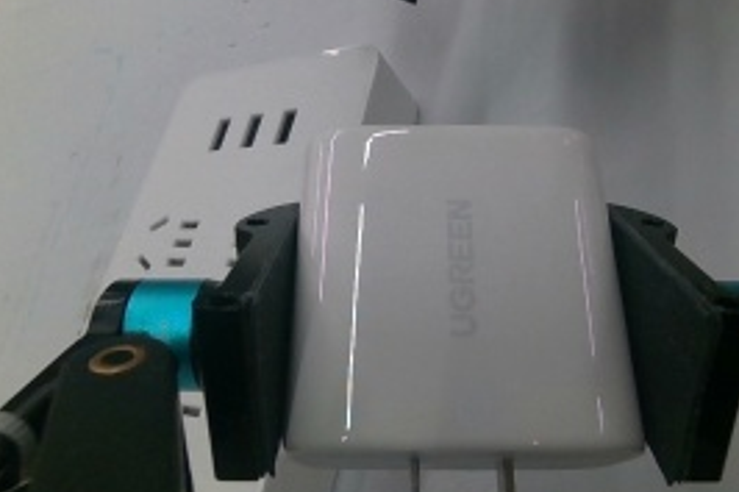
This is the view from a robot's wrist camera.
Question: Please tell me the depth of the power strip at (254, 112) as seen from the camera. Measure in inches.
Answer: Roughly 7.9 in.

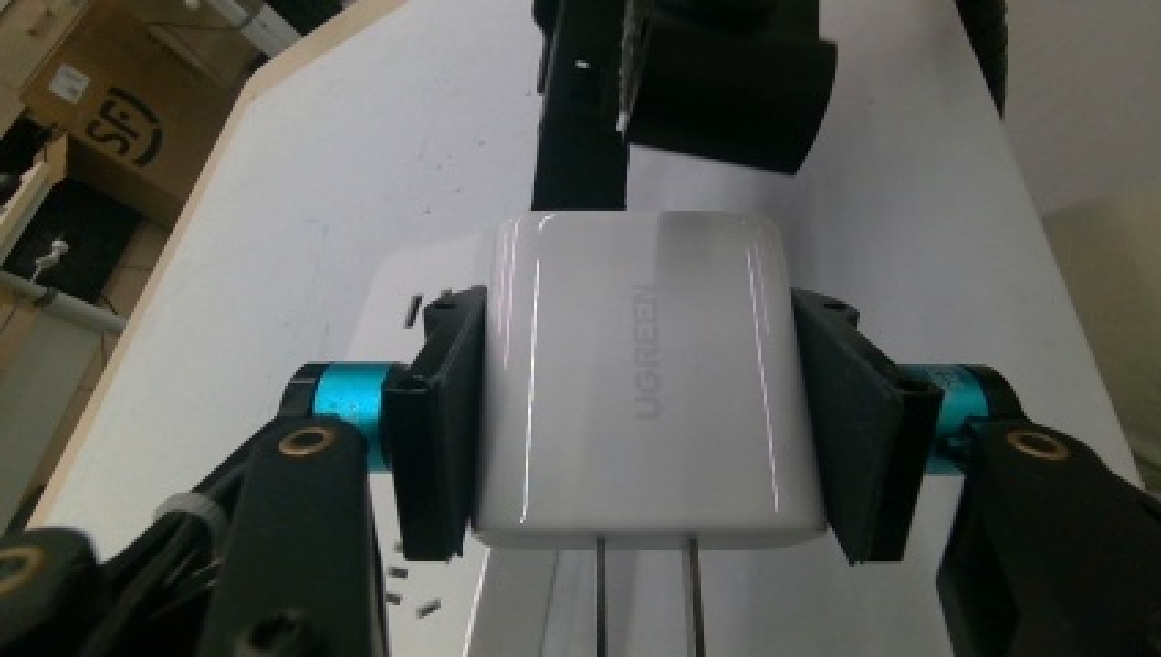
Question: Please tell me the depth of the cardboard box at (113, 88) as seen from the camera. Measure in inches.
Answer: Roughly 79.6 in.

